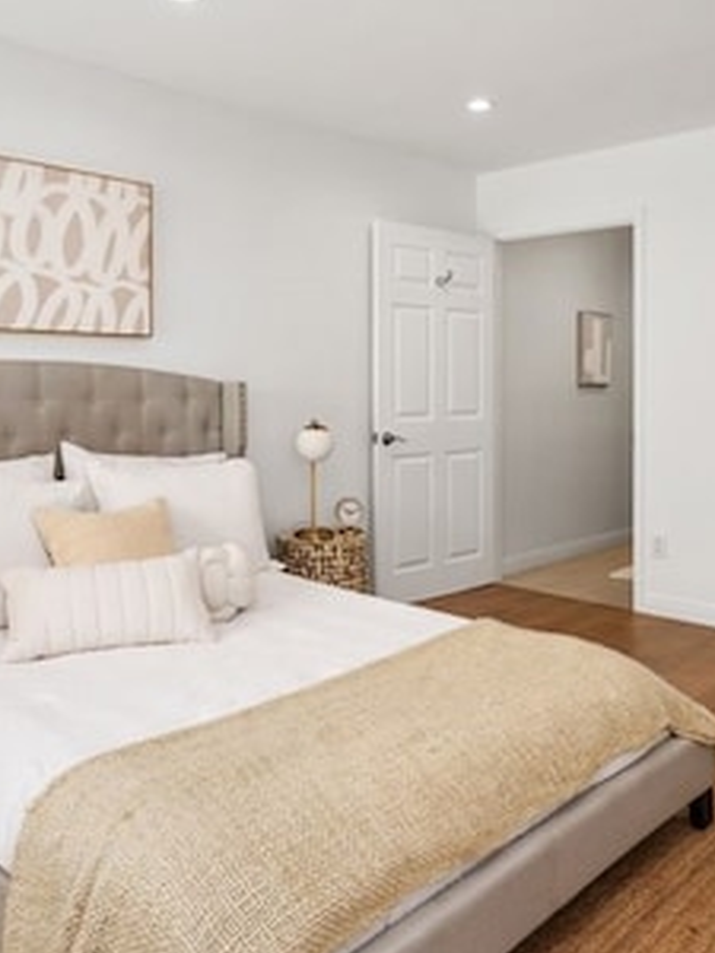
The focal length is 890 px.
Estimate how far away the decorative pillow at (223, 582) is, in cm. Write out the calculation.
Endpoints: (227, 542), (227, 621)
Actual span ≈ 24.3 cm
Apparent span = 621 - 542 = 79 px
Distance from the camera = focal length × actual span / apparent span = 890 × 24.3 / 79 = 273.8 cm
